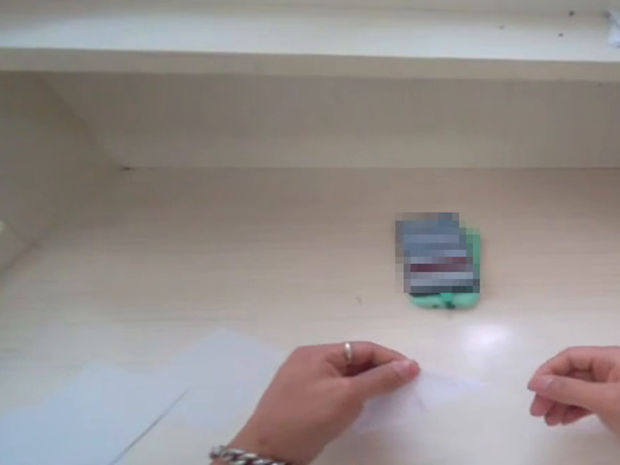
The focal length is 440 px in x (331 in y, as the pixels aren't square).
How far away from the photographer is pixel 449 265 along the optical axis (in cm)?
42.4

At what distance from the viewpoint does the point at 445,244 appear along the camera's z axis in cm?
45.5

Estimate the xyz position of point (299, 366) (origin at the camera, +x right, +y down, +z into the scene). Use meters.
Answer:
(-0.009, 0.109, 0.283)

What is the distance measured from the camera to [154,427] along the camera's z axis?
0.377m

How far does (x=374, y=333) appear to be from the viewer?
0.410 m

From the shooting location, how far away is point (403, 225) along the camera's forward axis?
0.507 m

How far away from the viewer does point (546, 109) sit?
22.79 inches

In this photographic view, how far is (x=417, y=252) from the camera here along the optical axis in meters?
0.451

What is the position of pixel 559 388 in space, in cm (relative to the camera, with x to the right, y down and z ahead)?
(14.5, 12.8, 22.7)

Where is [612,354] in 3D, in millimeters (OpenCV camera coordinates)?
(183, 101, 225)

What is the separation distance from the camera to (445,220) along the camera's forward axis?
0.500 m

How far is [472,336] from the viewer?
1.219 ft
